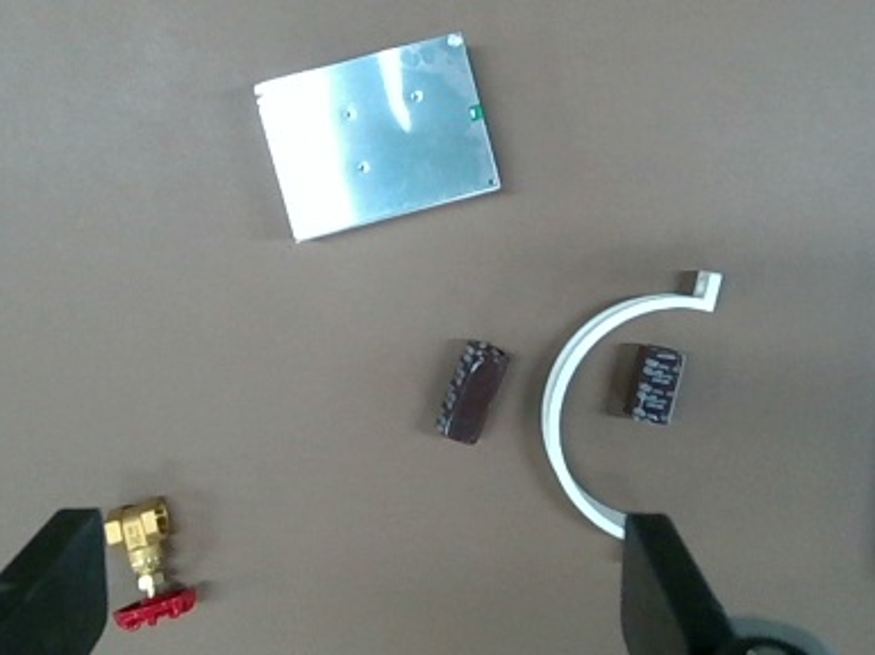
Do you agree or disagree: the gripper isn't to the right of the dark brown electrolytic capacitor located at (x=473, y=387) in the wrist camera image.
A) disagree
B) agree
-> B) agree
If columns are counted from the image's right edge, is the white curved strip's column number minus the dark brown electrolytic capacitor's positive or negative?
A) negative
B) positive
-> A) negative
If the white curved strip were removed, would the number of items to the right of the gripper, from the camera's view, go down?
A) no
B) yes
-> B) yes
